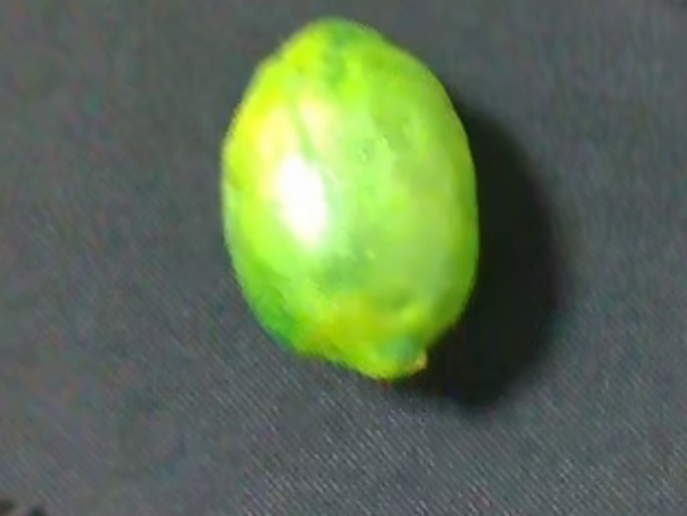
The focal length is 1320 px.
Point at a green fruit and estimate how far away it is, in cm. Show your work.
Location: (350, 200)
Opposite edges: (350, 23), (350, 367)
Apparent size = 367 - 23 = 344 px
True size ~ 8.6 cm
Depth = focal length * true size / apparent size = 1320 * 8.6 / 344 = 33.0 cm
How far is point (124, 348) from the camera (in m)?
0.36
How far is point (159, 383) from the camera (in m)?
0.36
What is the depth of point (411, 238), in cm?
31.0
